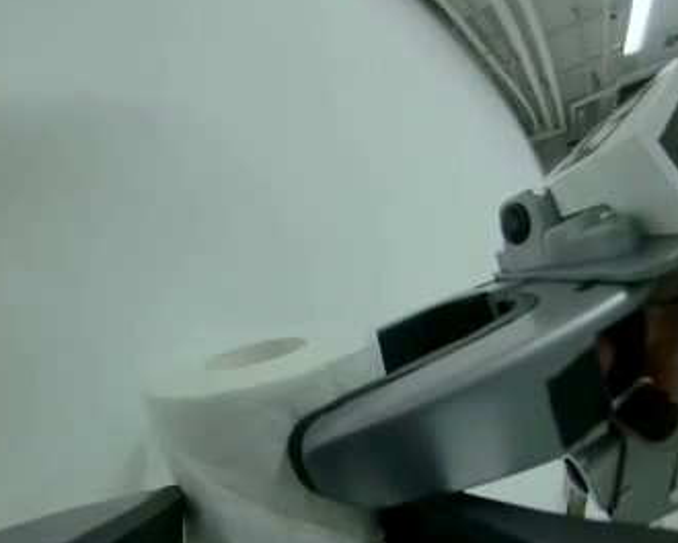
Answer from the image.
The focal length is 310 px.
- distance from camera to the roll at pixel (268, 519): 7.7 cm
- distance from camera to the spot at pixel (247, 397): 8.1 cm
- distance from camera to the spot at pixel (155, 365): 12.5 cm
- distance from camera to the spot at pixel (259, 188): 21.0 cm
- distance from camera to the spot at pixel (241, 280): 17.7 cm
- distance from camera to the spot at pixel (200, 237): 16.5 cm
